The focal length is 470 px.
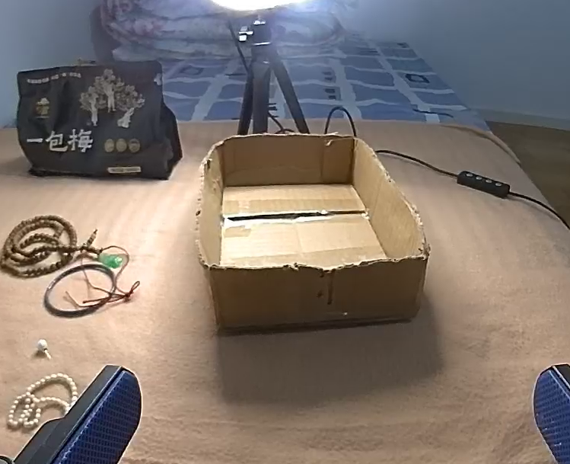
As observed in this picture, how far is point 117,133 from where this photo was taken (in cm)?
57.4

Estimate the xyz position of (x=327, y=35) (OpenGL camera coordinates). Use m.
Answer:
(0.114, 0.568, -1.271)

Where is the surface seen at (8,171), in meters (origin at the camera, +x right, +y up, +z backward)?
(-0.427, 0.092, -0.628)

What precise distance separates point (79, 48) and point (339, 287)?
3.945ft

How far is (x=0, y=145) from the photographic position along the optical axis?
0.709m

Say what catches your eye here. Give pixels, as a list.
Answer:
- cardboard box (313, 252)
- wooden bead strand (39, 244)

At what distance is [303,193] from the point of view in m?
0.539

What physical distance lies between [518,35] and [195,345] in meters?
1.871

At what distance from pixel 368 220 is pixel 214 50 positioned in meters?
0.991

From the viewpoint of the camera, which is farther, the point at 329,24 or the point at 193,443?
the point at 329,24

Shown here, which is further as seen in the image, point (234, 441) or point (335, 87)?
point (335, 87)

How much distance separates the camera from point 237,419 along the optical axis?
0.956 feet

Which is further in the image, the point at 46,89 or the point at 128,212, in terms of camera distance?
the point at 46,89

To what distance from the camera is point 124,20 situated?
4.001ft

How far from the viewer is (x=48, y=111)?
578 millimetres

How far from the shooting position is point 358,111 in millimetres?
862

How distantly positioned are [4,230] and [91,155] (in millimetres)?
160

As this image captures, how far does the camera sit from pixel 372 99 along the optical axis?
94.8cm
